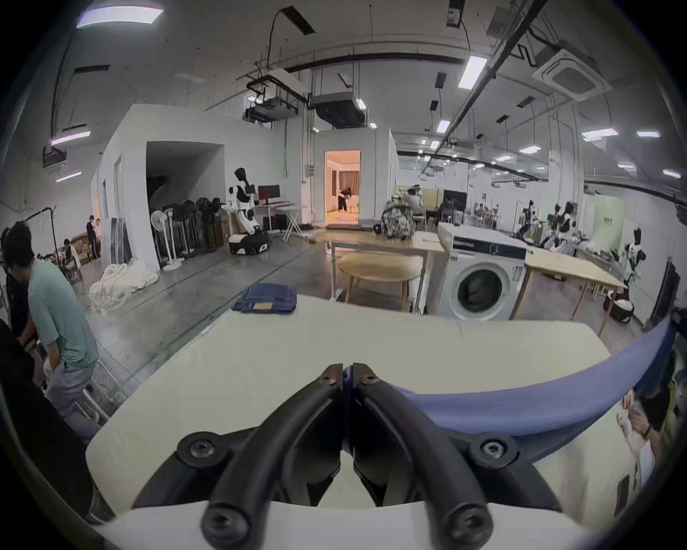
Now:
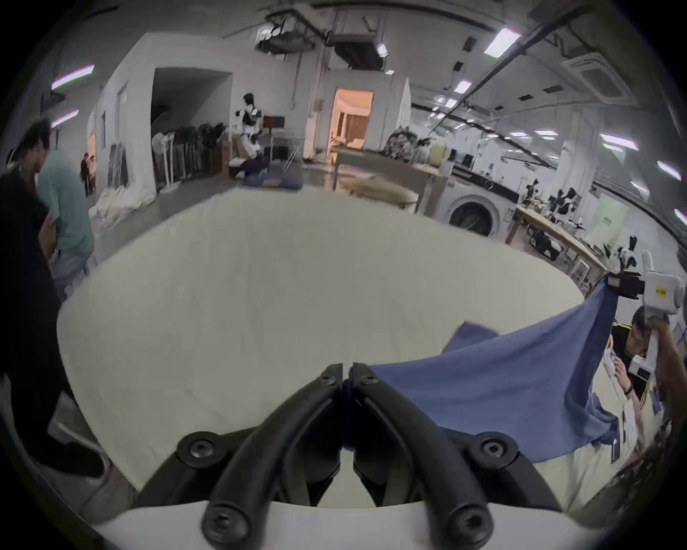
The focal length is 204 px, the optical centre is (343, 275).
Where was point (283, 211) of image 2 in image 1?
[276, 350]
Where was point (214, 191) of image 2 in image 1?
[216, 270]
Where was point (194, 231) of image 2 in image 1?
[188, 381]
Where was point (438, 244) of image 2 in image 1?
[449, 363]
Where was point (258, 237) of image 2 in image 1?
[253, 400]
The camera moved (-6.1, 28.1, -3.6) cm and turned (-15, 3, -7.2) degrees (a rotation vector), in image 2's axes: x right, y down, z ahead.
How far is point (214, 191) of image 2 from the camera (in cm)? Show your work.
In image 1: (216, 270)
Lens distortion: too large to triangulate
Depth ≈ 280.9 cm
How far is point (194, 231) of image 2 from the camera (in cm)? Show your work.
In image 1: (188, 381)
Lens distortion: too large to triangulate
Depth ≈ 52.5 cm
